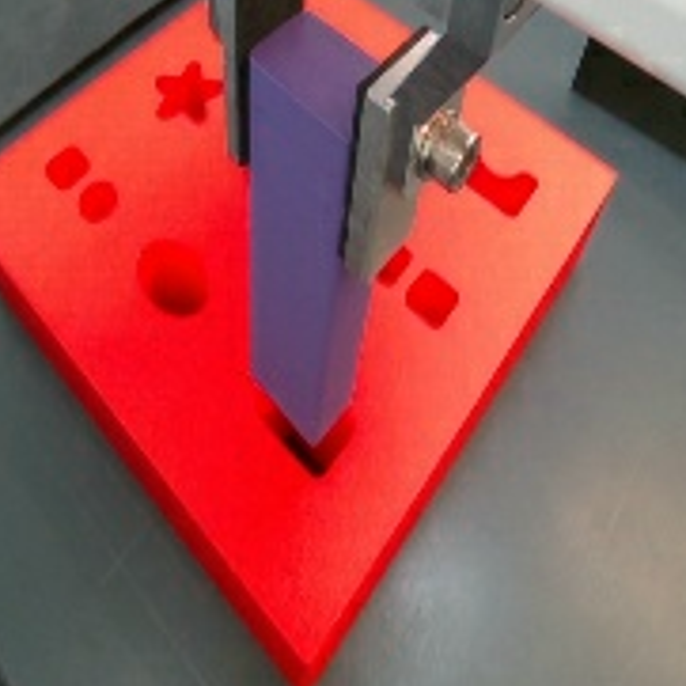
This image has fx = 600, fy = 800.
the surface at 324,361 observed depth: 0.175m.
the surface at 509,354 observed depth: 0.260m.
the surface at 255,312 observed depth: 0.189m.
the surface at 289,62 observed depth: 0.133m.
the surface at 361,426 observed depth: 0.231m.
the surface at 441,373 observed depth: 0.244m.
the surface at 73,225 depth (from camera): 0.259m.
